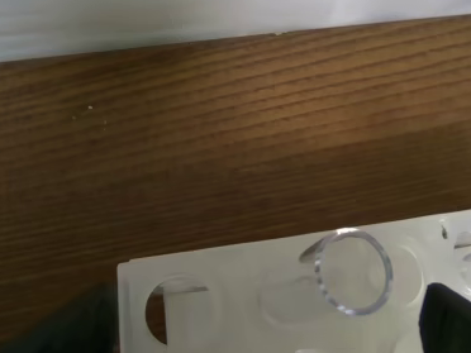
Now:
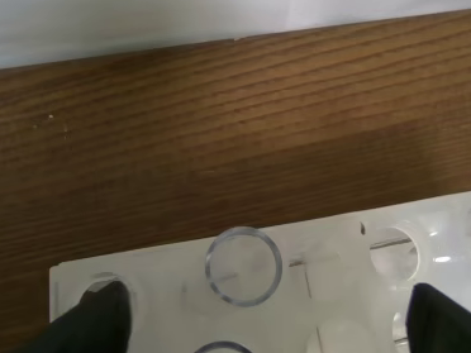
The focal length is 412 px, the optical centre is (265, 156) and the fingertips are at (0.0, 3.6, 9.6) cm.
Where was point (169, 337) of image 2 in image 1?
[249, 345]
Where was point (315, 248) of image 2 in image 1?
[394, 252]
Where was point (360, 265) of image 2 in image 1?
[441, 271]
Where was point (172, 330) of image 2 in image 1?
[252, 339]
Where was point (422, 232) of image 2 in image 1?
out of view
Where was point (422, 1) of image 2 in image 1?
[468, 1]
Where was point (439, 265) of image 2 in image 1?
out of view
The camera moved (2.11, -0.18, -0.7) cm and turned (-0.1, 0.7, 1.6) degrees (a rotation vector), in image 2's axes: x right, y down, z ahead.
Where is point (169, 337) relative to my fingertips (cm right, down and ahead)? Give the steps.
Same point in image 1: (249, 345)
Lens distortion: small
Corrected for the turn = (249, 345) rotated by (0.1, -0.7, -1.6) degrees = (249, 345)
Shift in x = 249 - 169 = 80 px
Pixels from centre = 249 - 265 = -16 px
Depth = (focal length * move right - pixels from centre * move ahead) / shift = (412 * 2.11 - (-16) * (-0.7)) / 80 = (869.32 - 11.2) / 80 = 858.12 / 80 = 10.7 cm
Right of the camera = (x - centre x) * depth / focal length = (169 - 265) * 10.7 / 412 = -2.5 cm
Down from the camera = (y - centre y) * depth / focal length = (337 - 156) * 10.7 / 412 = 4.7 cm
From the fingertips = (right, down, depth) - fingertips = (-2.5, 4.7, 10.7) - (0.0, 3.6, 9.6) = (-2.5, 1.1, 1.1) cm
Between the fingers? maybe
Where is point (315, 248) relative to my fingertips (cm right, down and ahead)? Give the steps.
Same point in image 1: (394, 252)
Lens distortion: small
Corrected for the turn = (394, 252) rotated by (0.1, -0.7, -1.6) degrees = (391, 247)
Shift in x = 391 - 315 = 76 px
Pixels from centre = 391 - 265 = 126 px
Depth = (focal length * move right - pixels from centre * move ahead) / shift = (412 * 2.11 - 126 * (-0.7)) / 76 = (869.32 - (-88.2)) / 76 = 957.52 / 76 = 12.6 cm
Right of the camera = (x - centre x) * depth / focal length = (315 - 265) * 12.6 / 412 = 1.5 cm
Down from the camera = (y - centre y) * depth / focal length = (248 - 156) * 12.6 / 412 = 2.8 cm
From the fingertips = (right, down, depth) - fingertips = (1.5, 2.8, 12.6) - (0.0, 3.6, 9.6) = (1.5, -0.8, 3.0) cm
Between the fingers? no
